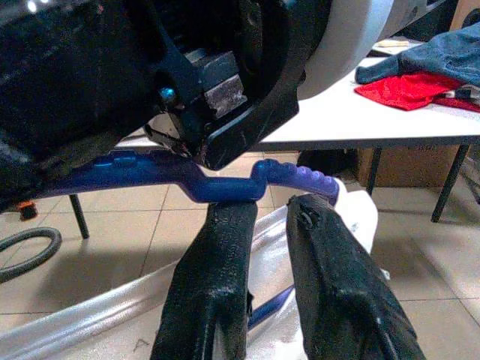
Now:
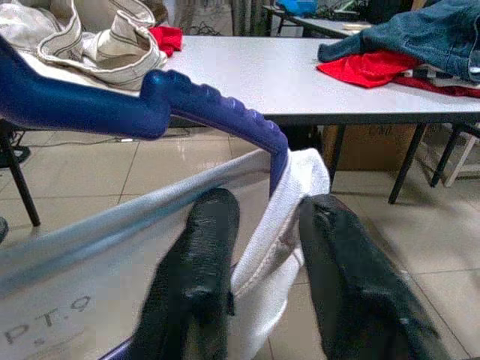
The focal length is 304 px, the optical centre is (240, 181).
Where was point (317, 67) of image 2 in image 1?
[355, 90]
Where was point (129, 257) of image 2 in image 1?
hidden
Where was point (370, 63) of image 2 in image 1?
[409, 85]
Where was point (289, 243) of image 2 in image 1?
hidden
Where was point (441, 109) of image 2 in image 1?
out of view
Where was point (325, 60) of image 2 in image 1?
[362, 82]
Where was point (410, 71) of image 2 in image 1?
[452, 92]
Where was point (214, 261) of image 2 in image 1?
on the gripper
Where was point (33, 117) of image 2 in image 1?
moved
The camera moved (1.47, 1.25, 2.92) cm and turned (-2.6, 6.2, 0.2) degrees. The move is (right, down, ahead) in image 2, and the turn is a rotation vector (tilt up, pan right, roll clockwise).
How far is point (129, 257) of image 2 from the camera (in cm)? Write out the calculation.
In image 1: hidden, so can't triangulate
Depth by eye ≈ 10.9 cm
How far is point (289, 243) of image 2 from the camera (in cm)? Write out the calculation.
In image 1: hidden, so can't triangulate
Depth by eye ≈ 10.2 cm
